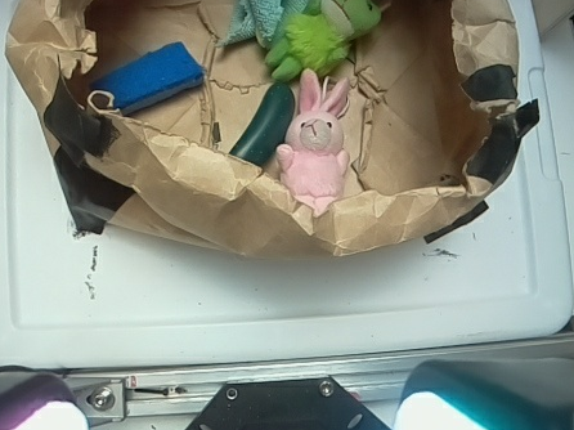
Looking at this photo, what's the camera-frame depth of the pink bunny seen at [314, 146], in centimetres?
26.9 centimetres

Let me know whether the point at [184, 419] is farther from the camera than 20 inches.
no

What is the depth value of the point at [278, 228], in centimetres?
17.7 centimetres

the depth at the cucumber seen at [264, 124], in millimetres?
280 millimetres

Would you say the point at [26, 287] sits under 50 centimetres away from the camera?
yes

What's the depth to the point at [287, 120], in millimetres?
286 millimetres

